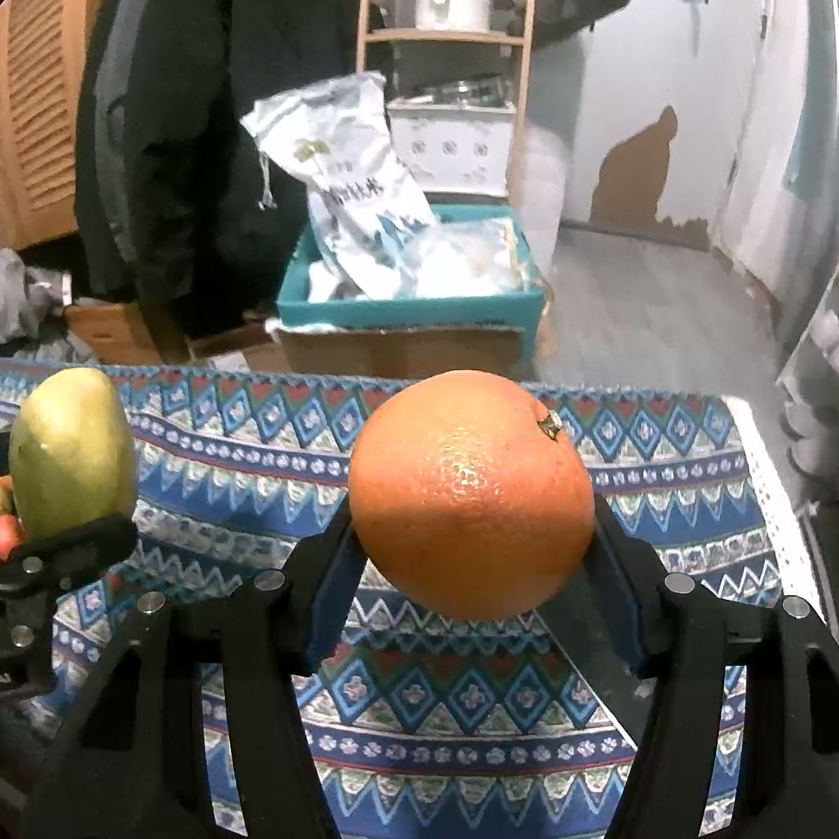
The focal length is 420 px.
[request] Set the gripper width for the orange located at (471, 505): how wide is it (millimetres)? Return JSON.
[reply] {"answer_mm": 52}
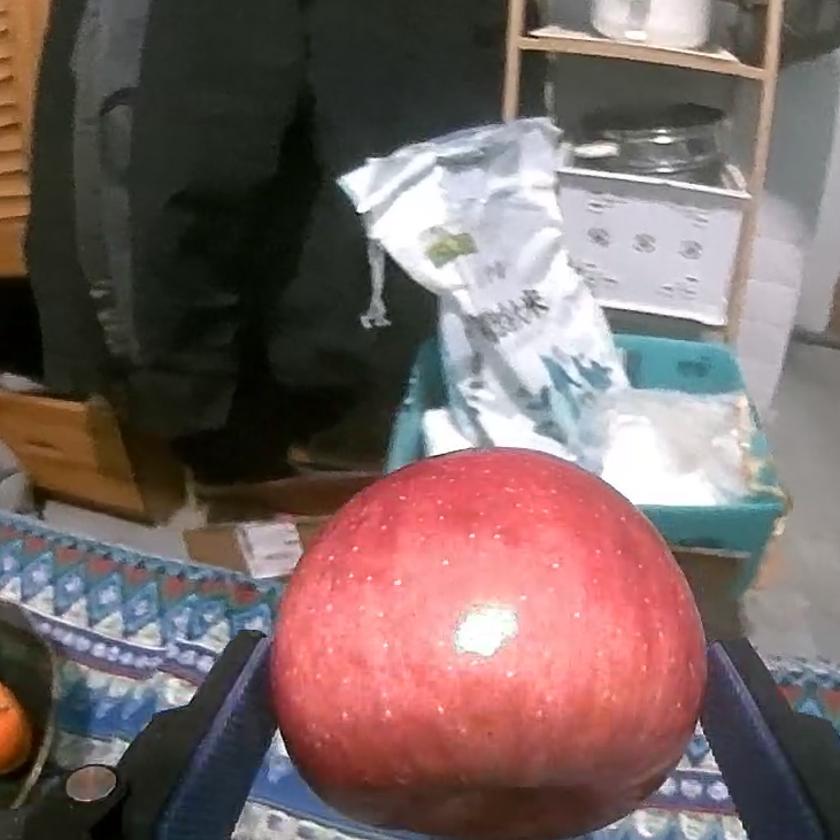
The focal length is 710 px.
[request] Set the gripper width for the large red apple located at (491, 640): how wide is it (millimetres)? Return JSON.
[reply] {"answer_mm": 68}
